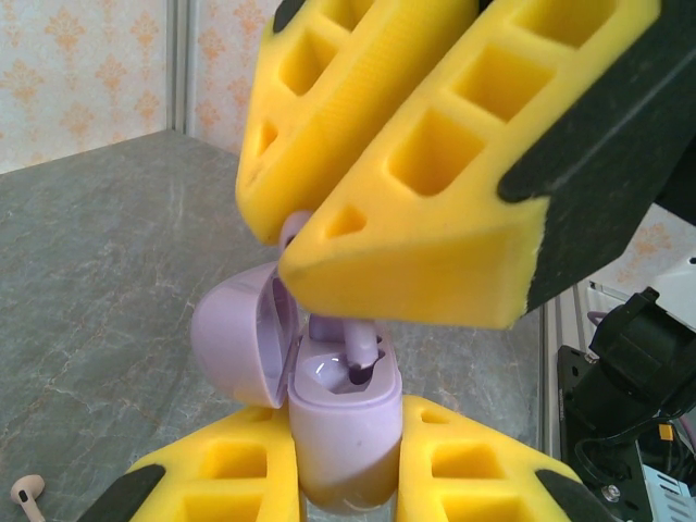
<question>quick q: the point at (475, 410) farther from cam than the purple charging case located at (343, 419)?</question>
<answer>yes</answer>
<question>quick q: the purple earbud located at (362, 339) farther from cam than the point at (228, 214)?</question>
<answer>no</answer>
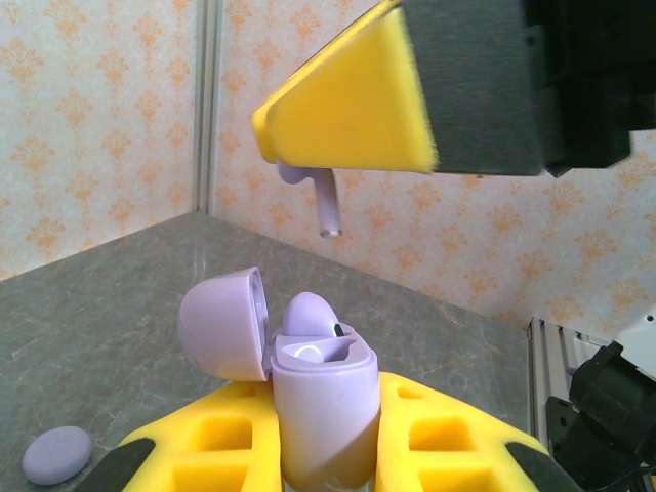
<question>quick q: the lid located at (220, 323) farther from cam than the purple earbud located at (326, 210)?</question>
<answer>no</answer>
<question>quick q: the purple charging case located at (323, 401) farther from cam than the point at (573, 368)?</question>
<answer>no</answer>
